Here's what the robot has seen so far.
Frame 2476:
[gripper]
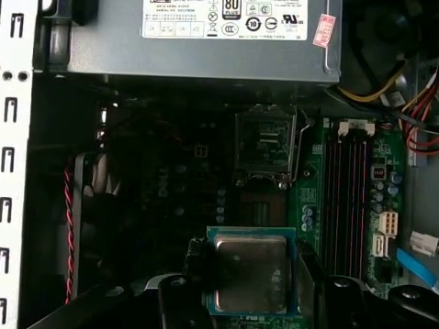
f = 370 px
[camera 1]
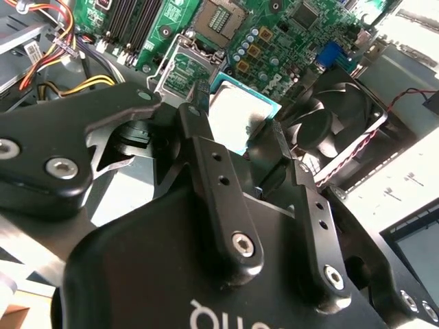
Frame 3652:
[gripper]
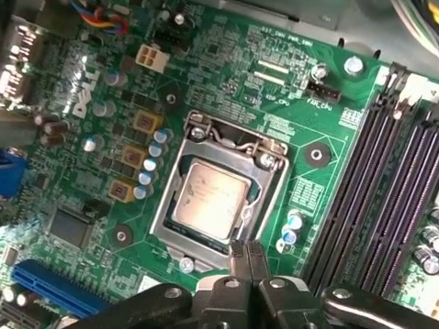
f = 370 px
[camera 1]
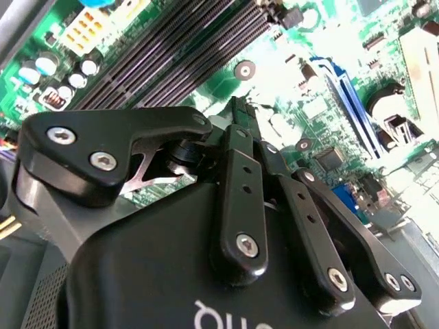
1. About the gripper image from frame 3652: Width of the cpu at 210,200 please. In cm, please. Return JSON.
{"result_cm": 2.9}
